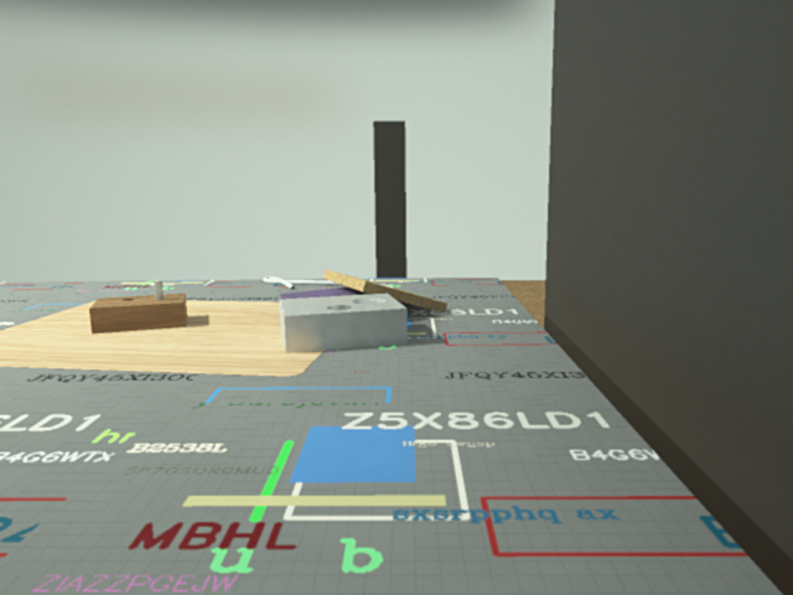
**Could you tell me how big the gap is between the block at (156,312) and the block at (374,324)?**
roughly 111 millimeters

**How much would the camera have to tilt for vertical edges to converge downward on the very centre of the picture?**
roughly 79 degrees

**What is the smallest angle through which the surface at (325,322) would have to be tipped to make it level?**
roughly 90 degrees

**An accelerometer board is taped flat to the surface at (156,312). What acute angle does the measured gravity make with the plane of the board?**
roughly 0 degrees

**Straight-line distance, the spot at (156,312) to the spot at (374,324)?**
roughly 247 millimeters

